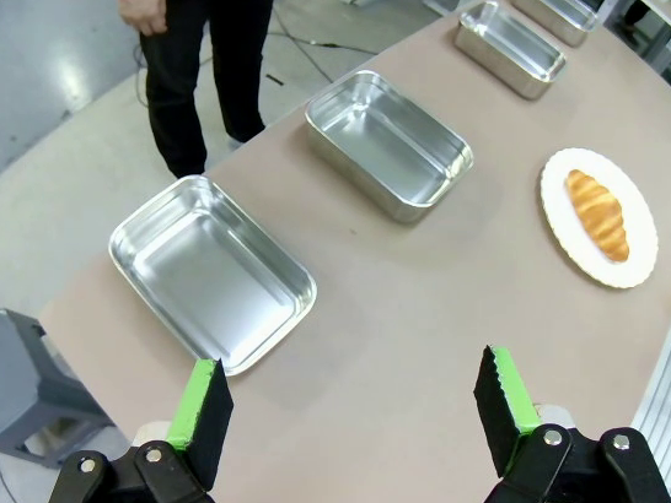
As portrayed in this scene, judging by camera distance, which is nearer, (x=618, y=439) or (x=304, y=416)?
(x=618, y=439)

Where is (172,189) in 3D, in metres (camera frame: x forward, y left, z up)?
(0.416, 0.160, 0.061)

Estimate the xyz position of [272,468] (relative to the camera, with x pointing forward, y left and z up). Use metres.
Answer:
(0.380, 0.058, -0.202)

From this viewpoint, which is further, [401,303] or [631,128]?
[631,128]

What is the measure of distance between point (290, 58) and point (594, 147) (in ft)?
4.91

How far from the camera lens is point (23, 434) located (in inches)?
30.21

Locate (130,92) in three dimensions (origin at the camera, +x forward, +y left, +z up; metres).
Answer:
(1.645, 0.850, 0.665)

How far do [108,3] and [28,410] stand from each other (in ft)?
6.68

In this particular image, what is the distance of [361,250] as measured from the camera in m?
0.49

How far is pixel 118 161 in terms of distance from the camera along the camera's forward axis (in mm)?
1512

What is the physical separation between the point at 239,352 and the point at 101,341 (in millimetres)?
139

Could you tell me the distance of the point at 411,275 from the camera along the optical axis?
19.06 inches

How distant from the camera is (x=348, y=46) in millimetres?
1900

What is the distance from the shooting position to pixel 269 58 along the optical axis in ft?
5.90

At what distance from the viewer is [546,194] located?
55.0cm

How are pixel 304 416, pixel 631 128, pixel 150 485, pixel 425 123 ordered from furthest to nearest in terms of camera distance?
1. pixel 631 128
2. pixel 425 123
3. pixel 304 416
4. pixel 150 485

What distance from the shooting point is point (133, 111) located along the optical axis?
1.61 m

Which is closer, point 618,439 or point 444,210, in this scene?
point 618,439

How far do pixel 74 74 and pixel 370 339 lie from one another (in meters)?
1.89

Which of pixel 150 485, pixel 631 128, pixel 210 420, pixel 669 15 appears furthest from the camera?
pixel 669 15

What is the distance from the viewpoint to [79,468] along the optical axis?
8.7 centimetres

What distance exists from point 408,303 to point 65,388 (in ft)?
2.70

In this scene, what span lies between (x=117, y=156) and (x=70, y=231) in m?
0.34
